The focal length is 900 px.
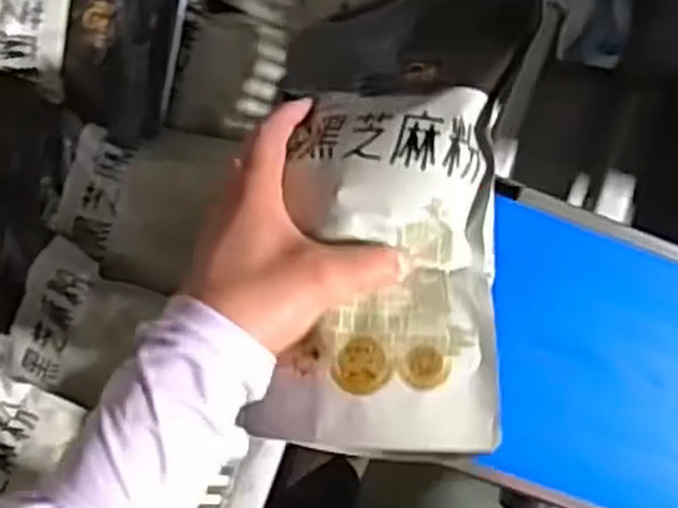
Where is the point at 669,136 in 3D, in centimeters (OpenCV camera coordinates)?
(21.4, -7.6, 56.6)

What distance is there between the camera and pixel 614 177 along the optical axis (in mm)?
561

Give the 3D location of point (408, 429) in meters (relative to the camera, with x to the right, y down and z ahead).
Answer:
(0.030, 0.074, 0.383)

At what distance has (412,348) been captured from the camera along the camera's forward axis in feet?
1.287

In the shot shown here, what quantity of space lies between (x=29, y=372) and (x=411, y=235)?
14.04 inches

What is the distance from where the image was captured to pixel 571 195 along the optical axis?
615 millimetres

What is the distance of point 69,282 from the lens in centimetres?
62.0

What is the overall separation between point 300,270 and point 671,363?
0.250 meters

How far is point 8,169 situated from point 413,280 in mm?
350

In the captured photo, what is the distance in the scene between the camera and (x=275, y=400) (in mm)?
405

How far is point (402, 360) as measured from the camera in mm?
390

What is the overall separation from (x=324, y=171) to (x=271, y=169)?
0.95 inches

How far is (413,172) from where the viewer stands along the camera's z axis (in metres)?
0.406

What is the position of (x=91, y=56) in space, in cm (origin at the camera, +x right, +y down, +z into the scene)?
(-17.5, -14.1, 64.9)

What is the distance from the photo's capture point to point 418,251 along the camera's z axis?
416 millimetres

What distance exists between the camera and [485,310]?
0.408m
